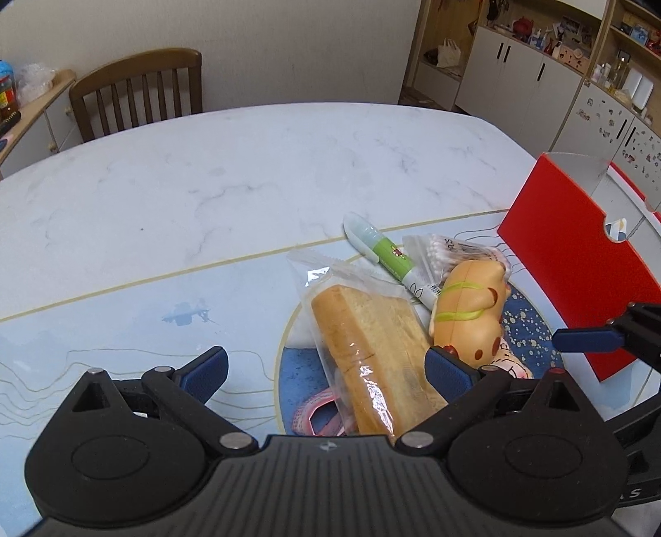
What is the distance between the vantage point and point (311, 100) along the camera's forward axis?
1.091m

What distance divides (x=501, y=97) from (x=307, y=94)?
168.5 cm

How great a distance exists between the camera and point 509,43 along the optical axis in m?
1.469

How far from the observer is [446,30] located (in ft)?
6.640

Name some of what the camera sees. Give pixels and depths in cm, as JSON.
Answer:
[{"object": "green-and-white pen-shaped tube", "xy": [384, 256], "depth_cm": 24.6}]

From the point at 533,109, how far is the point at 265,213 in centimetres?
224.3

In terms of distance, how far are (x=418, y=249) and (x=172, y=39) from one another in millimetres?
1035

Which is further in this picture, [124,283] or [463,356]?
[124,283]

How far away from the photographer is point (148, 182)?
11.66 inches

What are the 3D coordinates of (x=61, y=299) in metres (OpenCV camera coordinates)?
(-0.234, 0.021, 0.197)

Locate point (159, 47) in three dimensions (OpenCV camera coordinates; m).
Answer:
(-0.546, -0.740, 0.687)

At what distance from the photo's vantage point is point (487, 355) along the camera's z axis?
0.528 feet

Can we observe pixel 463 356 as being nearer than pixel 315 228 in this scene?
Yes

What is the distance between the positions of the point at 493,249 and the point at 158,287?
289 millimetres

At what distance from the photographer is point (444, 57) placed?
2.183 m

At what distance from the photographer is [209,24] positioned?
0.701 metres

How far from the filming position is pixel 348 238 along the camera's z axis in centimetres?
27.3

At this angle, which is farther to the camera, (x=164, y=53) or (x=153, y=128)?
(x=164, y=53)
